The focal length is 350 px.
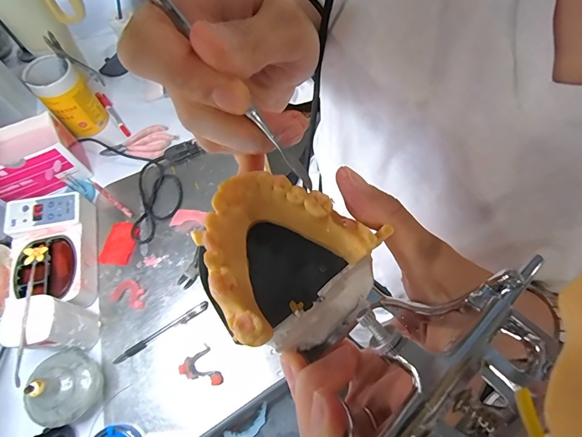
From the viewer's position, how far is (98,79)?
721 millimetres

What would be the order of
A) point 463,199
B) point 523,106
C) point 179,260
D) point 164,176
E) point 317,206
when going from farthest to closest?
point 164,176 > point 179,260 > point 463,199 > point 523,106 > point 317,206

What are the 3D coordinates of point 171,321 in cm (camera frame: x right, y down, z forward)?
(-19.0, 16.4, 57.1)

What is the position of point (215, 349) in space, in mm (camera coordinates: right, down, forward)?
(-116, 203, 552)

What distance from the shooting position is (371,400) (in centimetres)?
14.4

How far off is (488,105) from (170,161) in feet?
2.02

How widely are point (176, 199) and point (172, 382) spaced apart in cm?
31.1

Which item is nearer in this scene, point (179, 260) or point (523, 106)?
point (523, 106)

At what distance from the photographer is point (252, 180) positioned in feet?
0.51

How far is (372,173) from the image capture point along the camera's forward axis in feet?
0.92

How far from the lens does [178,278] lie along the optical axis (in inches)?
23.76

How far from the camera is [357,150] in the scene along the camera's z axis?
0.28m

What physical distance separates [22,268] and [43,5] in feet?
1.52

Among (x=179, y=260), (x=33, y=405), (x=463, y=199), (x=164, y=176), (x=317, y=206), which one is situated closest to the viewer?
(x=317, y=206)

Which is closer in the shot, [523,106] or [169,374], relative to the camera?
[523,106]

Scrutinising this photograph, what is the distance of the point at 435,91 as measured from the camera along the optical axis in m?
0.21

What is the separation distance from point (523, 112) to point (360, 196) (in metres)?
0.10

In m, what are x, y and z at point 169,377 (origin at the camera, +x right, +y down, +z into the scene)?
(-0.182, 0.239, 0.538)

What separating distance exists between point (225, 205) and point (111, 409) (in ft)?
1.68

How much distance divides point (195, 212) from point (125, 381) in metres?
0.29

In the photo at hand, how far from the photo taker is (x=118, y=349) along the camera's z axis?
0.56 meters

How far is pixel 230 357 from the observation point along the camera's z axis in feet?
1.78
